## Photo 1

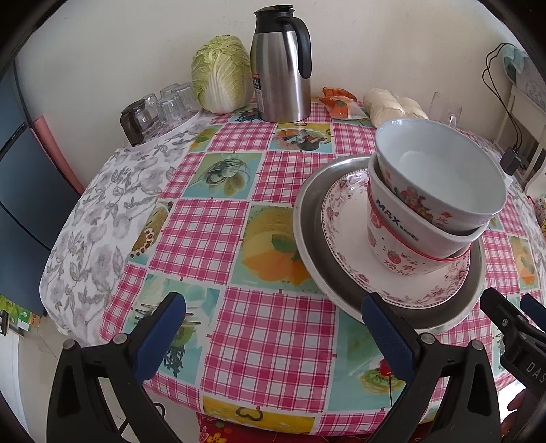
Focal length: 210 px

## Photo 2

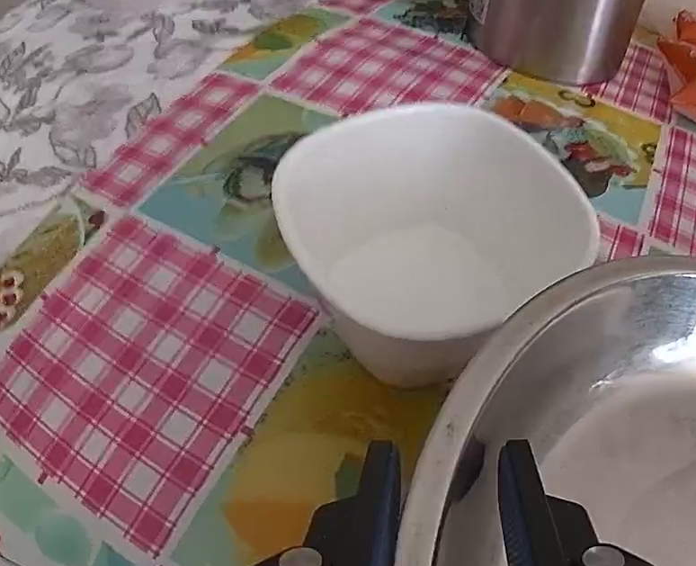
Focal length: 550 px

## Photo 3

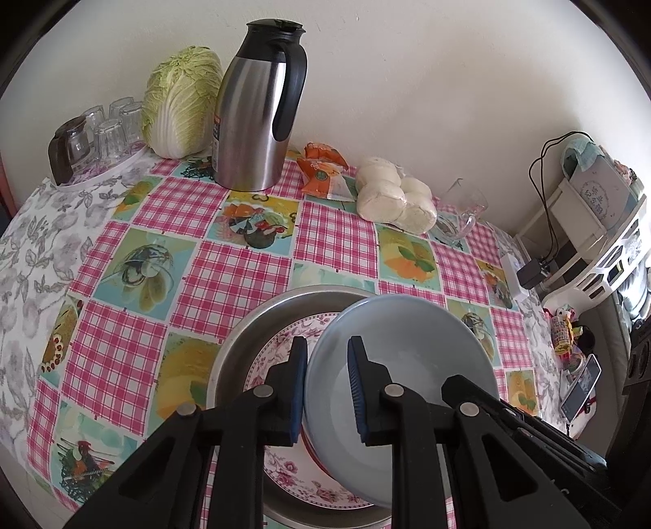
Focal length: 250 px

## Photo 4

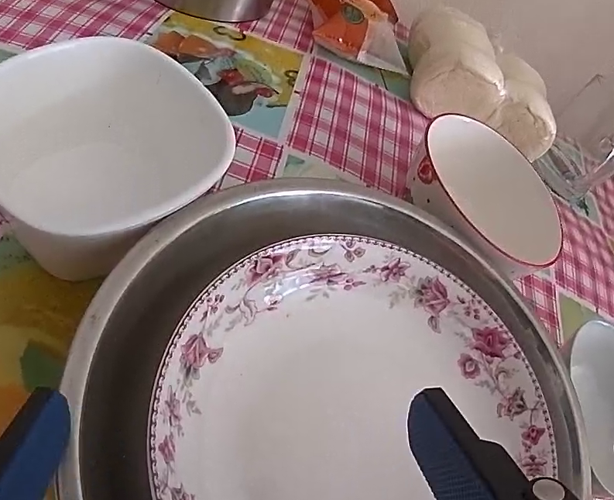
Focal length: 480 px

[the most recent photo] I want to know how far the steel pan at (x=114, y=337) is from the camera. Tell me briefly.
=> The steel pan at (x=114, y=337) sits about 13.9 cm away.
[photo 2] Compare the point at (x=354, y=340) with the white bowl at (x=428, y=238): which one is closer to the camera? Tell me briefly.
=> The point at (x=354, y=340) sits closer.
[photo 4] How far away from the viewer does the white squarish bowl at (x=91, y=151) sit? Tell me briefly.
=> I'd estimate 23.5 cm.
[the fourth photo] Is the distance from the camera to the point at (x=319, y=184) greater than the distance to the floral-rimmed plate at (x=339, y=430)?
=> Yes
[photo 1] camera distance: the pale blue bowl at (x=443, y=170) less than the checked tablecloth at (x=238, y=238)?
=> Yes
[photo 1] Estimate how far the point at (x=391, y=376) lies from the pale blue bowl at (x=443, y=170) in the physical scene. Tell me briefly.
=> They're about 20.3 cm apart.
